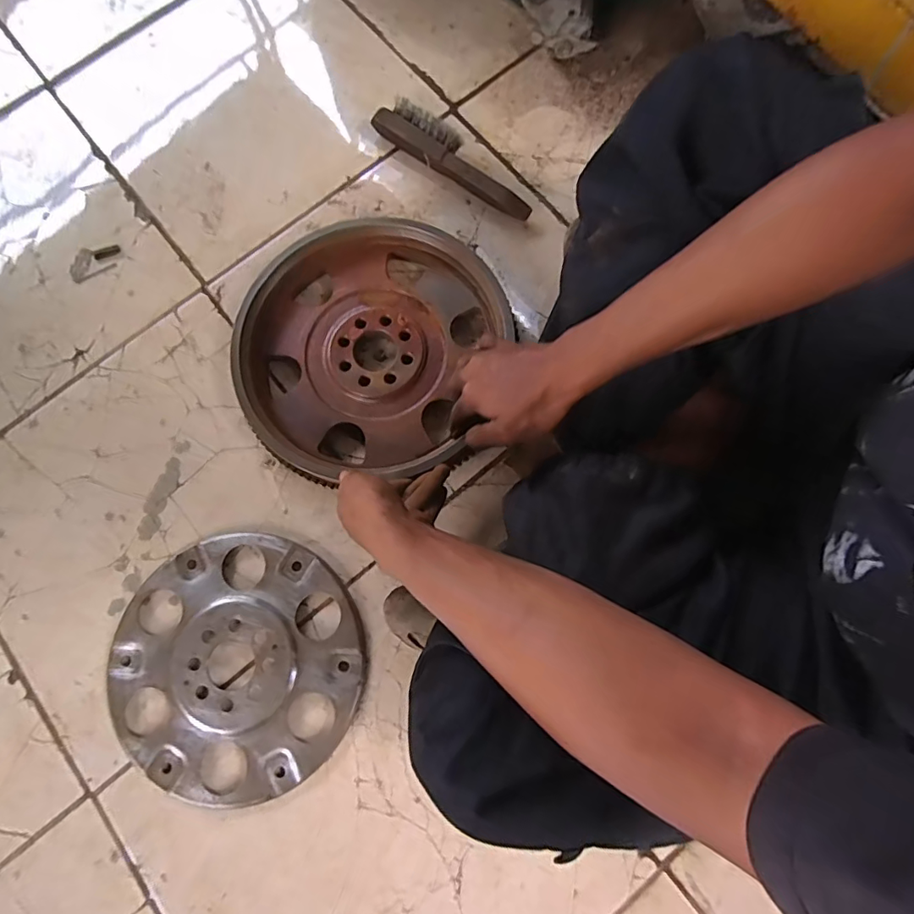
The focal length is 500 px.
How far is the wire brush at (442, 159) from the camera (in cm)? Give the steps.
Edge pixels: (375, 112), (531, 210)
Real size parallel to the image plane ≈ 23.7 cm
Size in the image = sqrt((531 - 375)^2 + (210 - 112)^2) = 184 px
Distance = focal length * real size / size in the image = 500 * 23.7 / 184 = 64.4 cm
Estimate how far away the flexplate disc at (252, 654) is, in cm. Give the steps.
Edge pixels: (236, 532), (236, 808)
Real size parallel to the image plane ≈ 29.4 cm
Size in the image = 808 - 532 = 276 px
Distance = focal length * real size / size in the image = 500 * 29.4 / 276 = 53.3 cm
